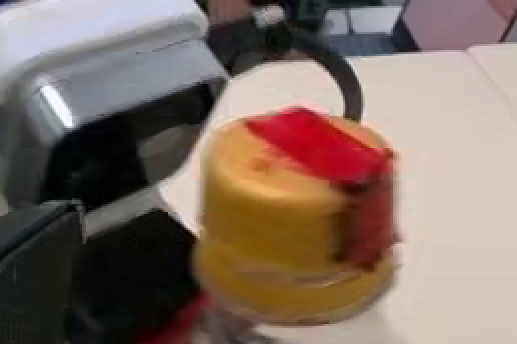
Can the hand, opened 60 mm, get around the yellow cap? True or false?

True

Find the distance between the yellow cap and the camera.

Roughly 113 mm

